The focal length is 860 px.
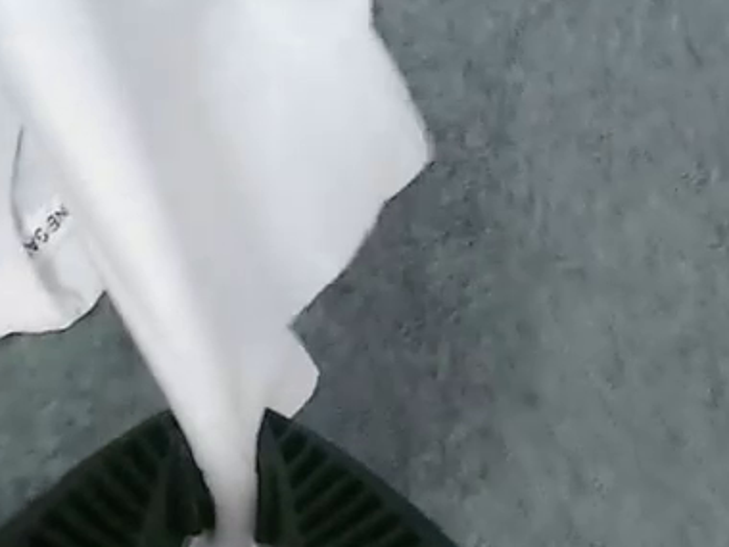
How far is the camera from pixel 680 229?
13.85 inches

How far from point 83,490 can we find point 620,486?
0.309m

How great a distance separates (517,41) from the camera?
0.955 feet

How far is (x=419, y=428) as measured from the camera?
31.0 centimetres

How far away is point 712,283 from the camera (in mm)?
369

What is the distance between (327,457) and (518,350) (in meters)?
0.216

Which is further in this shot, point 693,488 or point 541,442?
point 693,488

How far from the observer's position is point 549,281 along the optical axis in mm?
325

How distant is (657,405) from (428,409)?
0.116 metres

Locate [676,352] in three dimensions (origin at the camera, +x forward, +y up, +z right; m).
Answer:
(0.369, -0.033, 0.128)

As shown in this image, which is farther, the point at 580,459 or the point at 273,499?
the point at 580,459

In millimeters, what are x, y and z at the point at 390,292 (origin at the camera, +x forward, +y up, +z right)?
(290, -6, 9)

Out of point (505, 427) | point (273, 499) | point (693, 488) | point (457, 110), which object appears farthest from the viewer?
point (693, 488)

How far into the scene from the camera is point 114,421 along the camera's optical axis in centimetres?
25.0

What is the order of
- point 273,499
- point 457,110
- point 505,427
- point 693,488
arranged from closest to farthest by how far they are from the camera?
point 273,499 < point 457,110 < point 505,427 < point 693,488

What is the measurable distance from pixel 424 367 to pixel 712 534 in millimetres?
195

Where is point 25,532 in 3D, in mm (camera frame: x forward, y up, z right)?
(95, -29, -38)

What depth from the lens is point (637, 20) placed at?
315 mm

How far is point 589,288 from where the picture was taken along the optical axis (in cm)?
33.6

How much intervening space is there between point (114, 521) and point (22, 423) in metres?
0.150

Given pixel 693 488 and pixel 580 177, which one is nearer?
pixel 580 177

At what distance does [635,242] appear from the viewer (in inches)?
13.46
